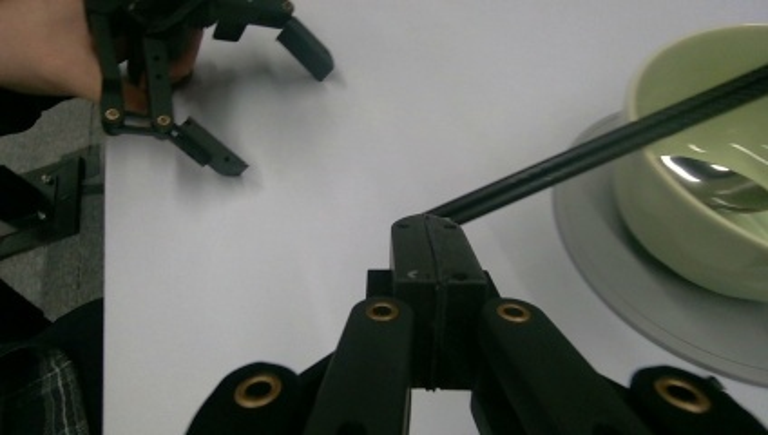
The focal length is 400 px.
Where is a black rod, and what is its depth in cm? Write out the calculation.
Pixel: (598, 144)
Endpoints: (595, 136), (607, 163)
Size in the image = sqrt((607 - 595)^2 + (163 - 136)^2) = 30 px
True size: about 1.0 cm
Distance = focal length * true size / size in the image = 400 * 1.0 / 30 = 13.3 cm
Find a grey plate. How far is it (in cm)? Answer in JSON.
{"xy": [633, 299], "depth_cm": 17.5}
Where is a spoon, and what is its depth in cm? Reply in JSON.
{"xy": [725, 182], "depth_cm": 18.3}
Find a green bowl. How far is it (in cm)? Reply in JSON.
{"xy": [698, 225], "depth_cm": 12.9}
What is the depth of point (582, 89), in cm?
25.5
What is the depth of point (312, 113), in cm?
26.6
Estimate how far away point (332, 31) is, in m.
0.316
